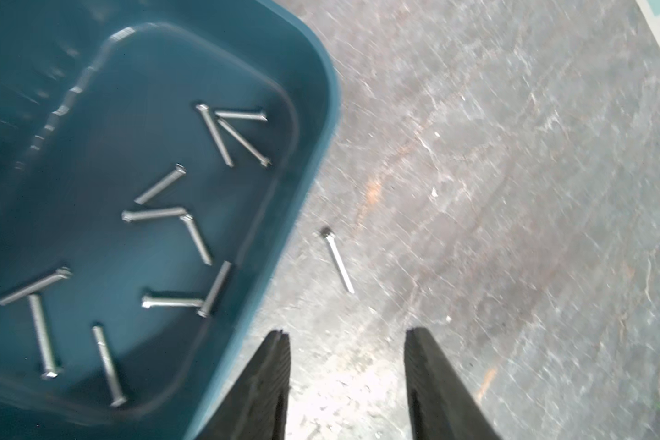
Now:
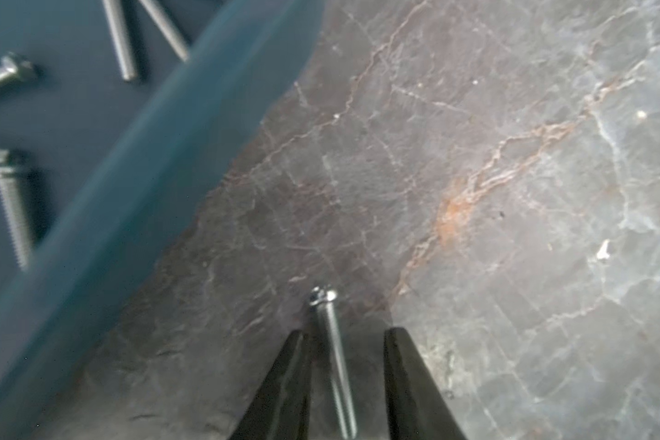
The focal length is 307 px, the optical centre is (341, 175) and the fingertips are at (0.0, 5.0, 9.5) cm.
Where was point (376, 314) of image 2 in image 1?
[351, 240]
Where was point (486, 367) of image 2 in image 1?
[399, 251]
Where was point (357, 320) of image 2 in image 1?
[344, 245]
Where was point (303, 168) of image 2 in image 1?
[309, 186]
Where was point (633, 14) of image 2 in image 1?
[426, 95]
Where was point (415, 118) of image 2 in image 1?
[350, 155]
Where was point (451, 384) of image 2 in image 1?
[387, 261]
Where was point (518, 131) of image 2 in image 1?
[391, 151]
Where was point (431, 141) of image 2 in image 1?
[358, 163]
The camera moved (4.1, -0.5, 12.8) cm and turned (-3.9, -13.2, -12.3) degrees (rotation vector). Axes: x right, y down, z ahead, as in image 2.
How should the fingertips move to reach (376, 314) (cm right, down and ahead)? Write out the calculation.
In image 1: (351, 240)
Lens distortion: small
Corrected for the turn = (351, 240) rotated by (3.9, 13.2, 12.3) degrees = (410, 228)
Disparity in y = 228 - 314 = -86 px
Pixels from centre = 228 - 175 = 53 px
Depth = (focal length * move down - pixels from centre * move ahead) / disparity = (307 * (-0.5) - 53 * 12.8) / (-86) = (-153.5 - 678.4) / (-86) = -831.9 / (-86) = 9.7 cm
Right of the camera: about 1.1 cm
Down from the camera: about 4.1 cm
From the fingertips = (right, down, depth) - fingertips = (1.1, 4.1, 9.7) - (0.0, 5.0, 9.5) = (1.1, -0.9, 0.2) cm
Between the fingers? maybe
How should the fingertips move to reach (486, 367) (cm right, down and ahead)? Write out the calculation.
In image 1: (399, 251)
Lens distortion: small
Corrected for the turn = (399, 251) rotated by (3.9, 13.2, 12.3) degrees = (458, 252)
Disparity in y = 252 - 367 = -115 px
Pixels from centre = 252 - 175 = 77 px
Depth = (focal length * move down - pixels from centre * move ahead) / disparity = (307 * (-0.5) - 77 * 12.8) / (-115) = (-153.5 - 985.6) / (-115) = -1139.1 / (-115) = 9.9 cm
Right of the camera: about 4.7 cm
Down from the camera: about 5.8 cm
From the fingertips = (right, down, depth) - fingertips = (4.7, 5.8, 9.9) - (0.0, 5.0, 9.5) = (4.7, 0.8, 0.4) cm
Between the fingers? maybe
